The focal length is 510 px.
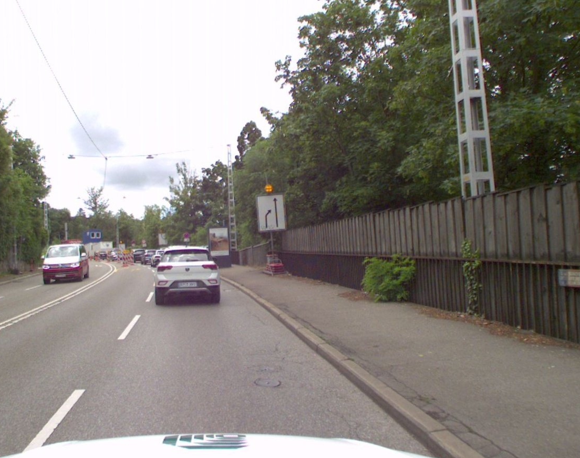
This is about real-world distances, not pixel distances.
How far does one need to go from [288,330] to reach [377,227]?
464 cm

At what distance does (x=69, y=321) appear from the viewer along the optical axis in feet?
32.9

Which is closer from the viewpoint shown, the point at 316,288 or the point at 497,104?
the point at 497,104

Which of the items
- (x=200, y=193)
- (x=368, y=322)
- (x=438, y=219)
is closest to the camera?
(x=368, y=322)

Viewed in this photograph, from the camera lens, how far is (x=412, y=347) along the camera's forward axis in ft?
21.5

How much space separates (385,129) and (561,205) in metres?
10.3

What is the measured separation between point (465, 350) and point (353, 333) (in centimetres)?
175

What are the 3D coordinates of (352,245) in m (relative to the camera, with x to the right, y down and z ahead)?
(1.56, 0.47, 14.66)

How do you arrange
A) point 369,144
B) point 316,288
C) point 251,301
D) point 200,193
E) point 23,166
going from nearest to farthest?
point 251,301 < point 316,288 < point 369,144 < point 23,166 < point 200,193

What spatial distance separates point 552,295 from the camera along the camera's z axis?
712cm

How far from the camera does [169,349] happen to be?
7.47 metres

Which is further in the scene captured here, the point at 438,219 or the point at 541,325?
the point at 438,219

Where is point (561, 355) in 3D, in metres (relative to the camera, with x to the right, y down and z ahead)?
(2.77, 1.32, 5.96)

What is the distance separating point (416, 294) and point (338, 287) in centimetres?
415

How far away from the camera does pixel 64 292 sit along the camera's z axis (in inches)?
679

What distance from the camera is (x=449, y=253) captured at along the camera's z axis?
9.67 meters

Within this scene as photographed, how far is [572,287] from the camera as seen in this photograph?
672cm

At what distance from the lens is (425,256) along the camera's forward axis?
10333mm

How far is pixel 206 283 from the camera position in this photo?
12.7 m

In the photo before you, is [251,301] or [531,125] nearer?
[531,125]

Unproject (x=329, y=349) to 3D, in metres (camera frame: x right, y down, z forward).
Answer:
(0.45, 1.55, 6.83)

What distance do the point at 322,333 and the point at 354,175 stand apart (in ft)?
38.2

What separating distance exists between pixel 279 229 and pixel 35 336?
1517 centimetres
